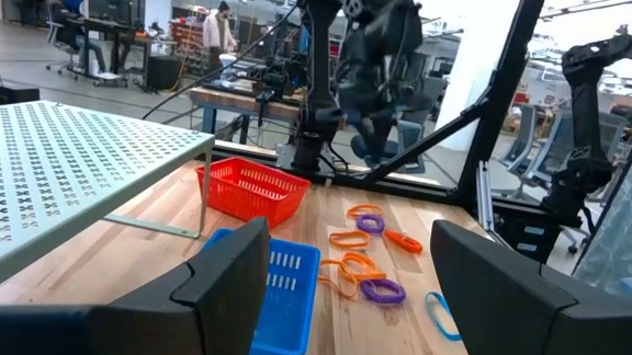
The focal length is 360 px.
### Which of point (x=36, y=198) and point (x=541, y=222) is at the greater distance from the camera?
Point (x=541, y=222) is farther.

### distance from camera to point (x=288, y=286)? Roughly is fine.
That's 378 mm.

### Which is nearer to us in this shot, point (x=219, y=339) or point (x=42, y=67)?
Closer: point (x=219, y=339)

